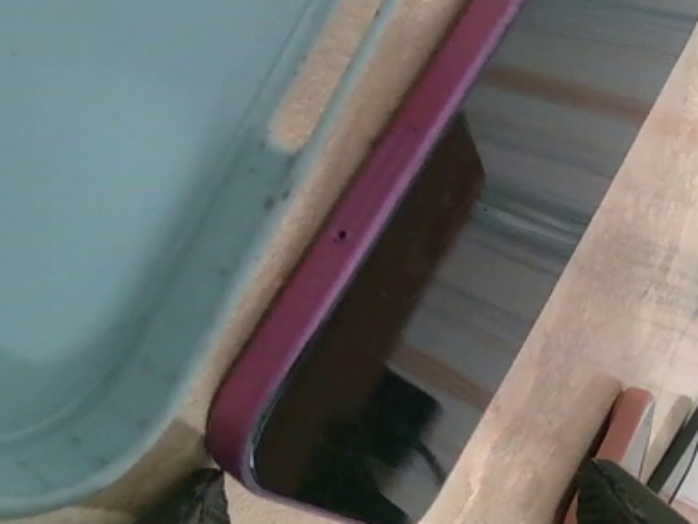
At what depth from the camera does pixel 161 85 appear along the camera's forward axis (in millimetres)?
65

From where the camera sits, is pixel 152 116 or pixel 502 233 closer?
pixel 152 116

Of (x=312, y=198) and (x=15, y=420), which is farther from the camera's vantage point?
(x=312, y=198)

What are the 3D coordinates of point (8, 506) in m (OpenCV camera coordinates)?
(-0.033, 0.023, 0.069)

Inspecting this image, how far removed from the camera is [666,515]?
0.075 meters

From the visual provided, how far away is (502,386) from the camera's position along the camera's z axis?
0.585 ft

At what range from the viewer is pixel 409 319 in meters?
0.113

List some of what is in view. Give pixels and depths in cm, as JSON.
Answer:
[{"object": "purple phone", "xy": [409, 294], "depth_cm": 11.0}, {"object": "light blue case", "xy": [56, 98], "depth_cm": 5.7}]

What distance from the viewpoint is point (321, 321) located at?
92 mm

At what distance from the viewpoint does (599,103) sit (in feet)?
0.494

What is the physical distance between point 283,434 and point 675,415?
489mm

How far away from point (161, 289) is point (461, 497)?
132mm

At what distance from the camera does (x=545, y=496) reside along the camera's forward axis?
10.22 inches

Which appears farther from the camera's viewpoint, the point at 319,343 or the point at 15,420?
the point at 319,343

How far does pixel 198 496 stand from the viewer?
0.088 m

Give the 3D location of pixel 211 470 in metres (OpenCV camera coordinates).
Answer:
(-0.018, 0.027, 0.094)

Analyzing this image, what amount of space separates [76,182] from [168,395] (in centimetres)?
2.7

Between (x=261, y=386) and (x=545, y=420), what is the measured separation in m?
0.157
